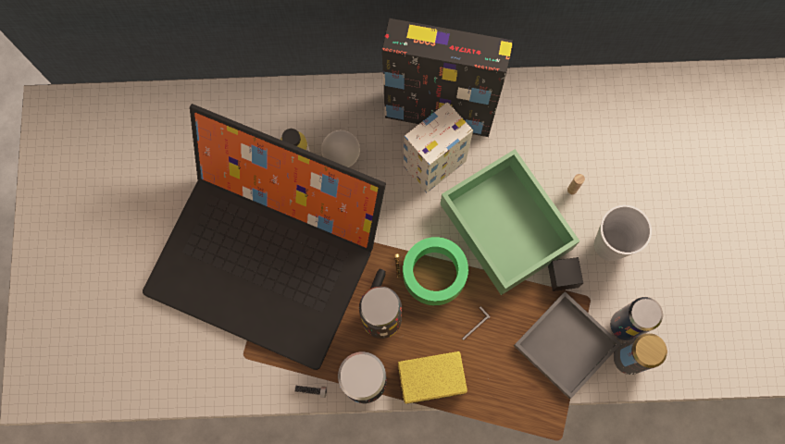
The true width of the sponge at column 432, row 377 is seven centimetres.
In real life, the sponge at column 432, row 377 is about ten centimetres long.
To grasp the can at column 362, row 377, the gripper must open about seven centimetres.
